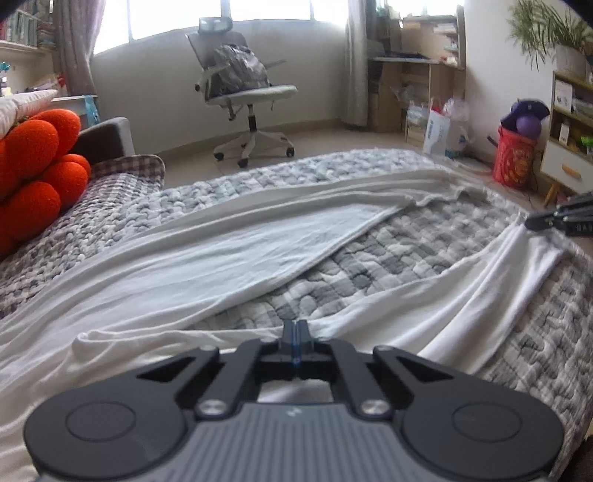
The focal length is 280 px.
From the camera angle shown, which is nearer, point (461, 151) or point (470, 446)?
point (470, 446)

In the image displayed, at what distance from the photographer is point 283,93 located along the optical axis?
151.0cm

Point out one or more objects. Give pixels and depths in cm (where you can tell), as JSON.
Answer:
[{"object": "white garment", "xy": [207, 267], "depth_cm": 23.1}, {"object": "orange lobed cushion", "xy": [33, 174]}, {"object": "grey checked quilt", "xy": [388, 256], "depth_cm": 22.9}, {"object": "grey office chair", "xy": [241, 93], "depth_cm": 142.2}, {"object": "red basket", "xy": [514, 156], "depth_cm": 118.1}]

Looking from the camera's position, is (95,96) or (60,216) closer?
(60,216)

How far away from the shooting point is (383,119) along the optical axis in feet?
7.18

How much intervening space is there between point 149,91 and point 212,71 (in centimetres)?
71.1

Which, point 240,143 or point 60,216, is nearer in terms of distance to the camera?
point 60,216

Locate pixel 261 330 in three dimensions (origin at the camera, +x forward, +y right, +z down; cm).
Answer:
(17.1, -2.0, 4.4)

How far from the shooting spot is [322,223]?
27.2cm

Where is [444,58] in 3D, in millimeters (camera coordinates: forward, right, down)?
(1469, 1176, -1574)

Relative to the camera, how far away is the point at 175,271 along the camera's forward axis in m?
0.23

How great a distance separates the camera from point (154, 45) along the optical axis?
4.751 ft

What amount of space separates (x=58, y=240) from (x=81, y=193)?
0.716ft

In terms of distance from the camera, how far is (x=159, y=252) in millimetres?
253

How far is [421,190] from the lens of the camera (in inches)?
12.28

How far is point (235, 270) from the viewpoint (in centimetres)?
22.5

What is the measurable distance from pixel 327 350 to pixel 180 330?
0.11 meters

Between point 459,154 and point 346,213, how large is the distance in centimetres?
189.4
